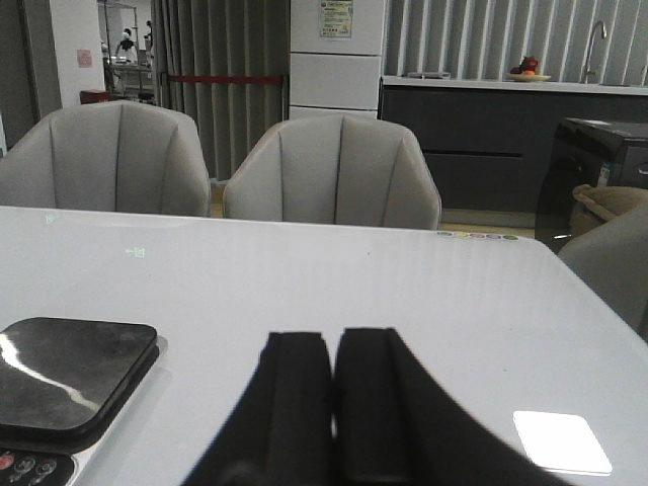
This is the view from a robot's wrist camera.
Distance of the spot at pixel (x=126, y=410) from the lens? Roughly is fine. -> The distance from the camera to the spot at pixel (x=126, y=410) is 38 centimetres.
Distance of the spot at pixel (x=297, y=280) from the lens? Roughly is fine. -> The distance from the camera to the spot at pixel (x=297, y=280) is 67 centimetres.
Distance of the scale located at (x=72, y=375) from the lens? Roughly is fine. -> The distance from the camera to the scale located at (x=72, y=375) is 39 centimetres.
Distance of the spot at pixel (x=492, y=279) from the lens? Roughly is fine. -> The distance from the camera to the spot at pixel (x=492, y=279) is 70 centimetres.
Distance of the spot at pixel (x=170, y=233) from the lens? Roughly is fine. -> The distance from the camera to the spot at pixel (x=170, y=233) is 84 centimetres.
